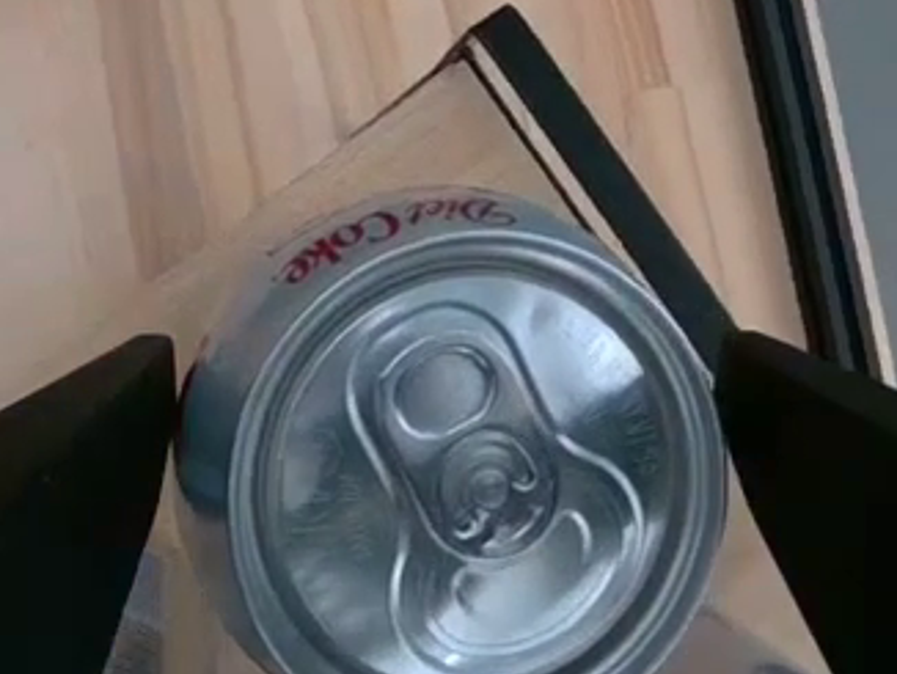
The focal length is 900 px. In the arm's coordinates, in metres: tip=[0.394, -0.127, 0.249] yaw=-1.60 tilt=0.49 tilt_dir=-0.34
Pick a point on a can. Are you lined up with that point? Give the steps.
Can: pixel (449, 455)
Spot straight below the gripper: (457, 364)
Error right in the picture ≈ -0.006 m
Error up in the picture ≈ -0.008 m
Picture right, in the arm's axes = (cos(yaw), sin(yaw)) = (cos(-1.60), sin(-1.60)) = (-0.029, -1.000)
Picture up, in the arm's axes = (-sin(yaw), cos(yaw)) = (1.000, -0.029)
Move = error right × picture right + error up × picture up = -0.006 × (-0.029, -1.000) + (-0.008) × (1.000, -0.029) = (-0.008, 0.006) m
New position = tip + move = (0.394, -0.127) + (-0.008, 0.006) = (0.386, -0.121) m
Length of the move = √((-0.008)² + 0.006²) = 0.010 m
Lined up (within 0.02 m)? 0.010 < 0.02, so yes
